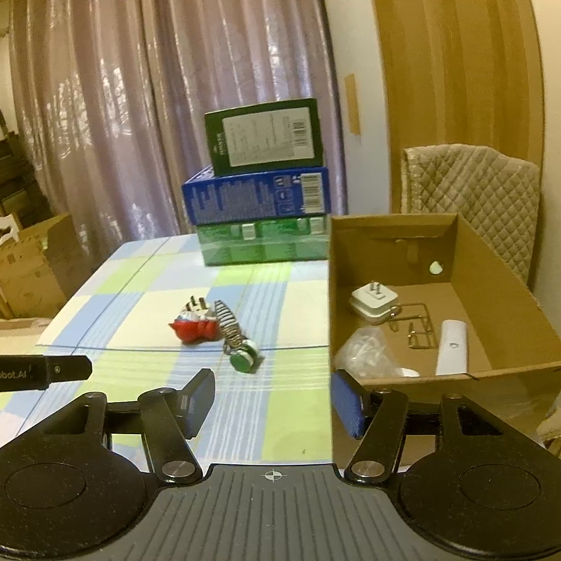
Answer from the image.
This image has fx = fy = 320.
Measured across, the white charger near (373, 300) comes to 65 mm.
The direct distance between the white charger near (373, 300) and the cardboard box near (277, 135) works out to 323 mm.
